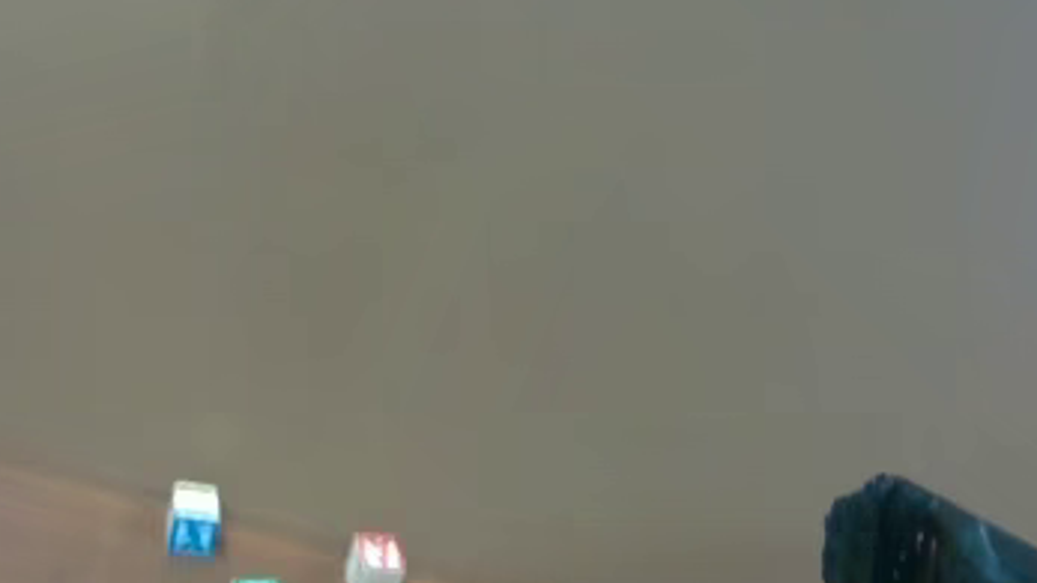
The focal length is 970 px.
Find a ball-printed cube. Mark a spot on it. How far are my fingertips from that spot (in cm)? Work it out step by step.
Where the fingertips would meet: at (376, 531), depth ≈ 9.5 cm
Ball-printed cube: at (192, 524), depth ≈ 62.6 cm
Forward = object depth - fingertip depth = 62.6 - 9.5 = 53.1 cm
Right of the fingertips ≈ -12.4 cm
Down from the fingertips ≈ 18.4 cm
Total distance = √(forward² + right² + down²) = √(53.1² + (-12.4)² + 18.4²) = 57.5 cm
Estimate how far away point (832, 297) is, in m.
0.628
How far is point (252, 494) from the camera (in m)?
0.664
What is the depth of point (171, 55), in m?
0.598
